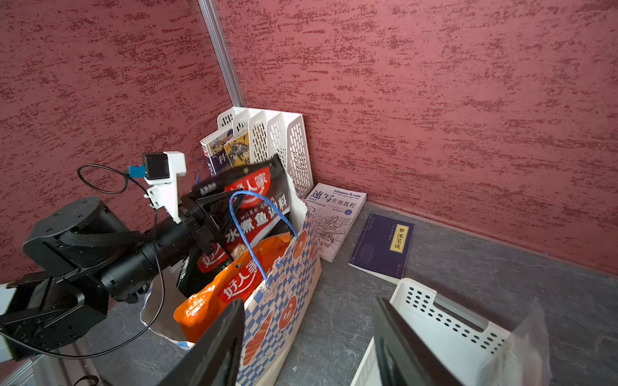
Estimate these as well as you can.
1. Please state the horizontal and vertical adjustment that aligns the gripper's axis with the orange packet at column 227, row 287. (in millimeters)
To line the gripper up with the orange packet at column 227, row 287 in its own frame, it should move 108 millimeters to the left and 156 millimeters down.
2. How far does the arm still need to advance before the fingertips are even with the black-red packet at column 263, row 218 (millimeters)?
267 millimeters more.
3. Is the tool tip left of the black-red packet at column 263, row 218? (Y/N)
N
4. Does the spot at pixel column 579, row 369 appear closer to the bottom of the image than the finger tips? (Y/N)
Y.
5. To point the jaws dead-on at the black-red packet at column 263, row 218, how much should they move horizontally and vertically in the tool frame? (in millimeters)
Shift 79 millimeters to the left and 132 millimeters down.
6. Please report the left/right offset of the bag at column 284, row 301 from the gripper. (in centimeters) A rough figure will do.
Close to 4 centimeters to the left.
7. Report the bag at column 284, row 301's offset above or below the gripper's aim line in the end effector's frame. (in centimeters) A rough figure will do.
The gripper's vertical error to the bag at column 284, row 301, expressed in its own frame, is 22 centimeters down.
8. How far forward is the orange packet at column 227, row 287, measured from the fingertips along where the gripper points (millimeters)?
It's 146 millimeters.
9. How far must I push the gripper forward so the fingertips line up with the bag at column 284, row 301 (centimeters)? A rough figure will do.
18 centimeters from the fingertips.
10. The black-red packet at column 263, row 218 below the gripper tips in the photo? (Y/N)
N.
